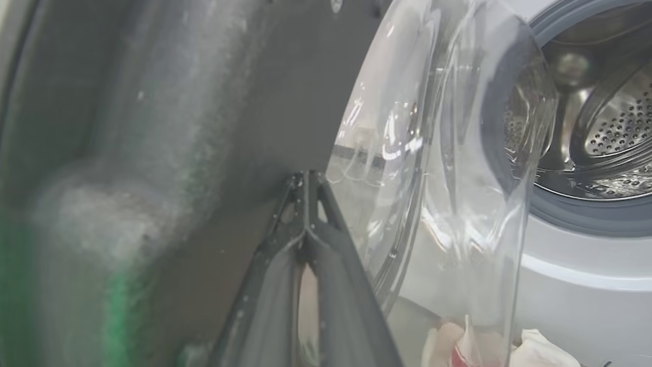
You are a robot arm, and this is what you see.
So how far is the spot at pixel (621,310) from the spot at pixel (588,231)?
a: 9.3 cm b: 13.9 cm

b

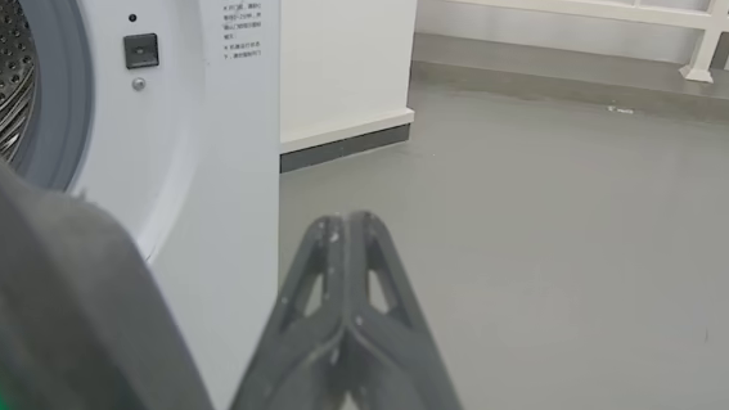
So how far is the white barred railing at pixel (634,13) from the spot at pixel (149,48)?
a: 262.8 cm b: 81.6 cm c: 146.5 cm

c

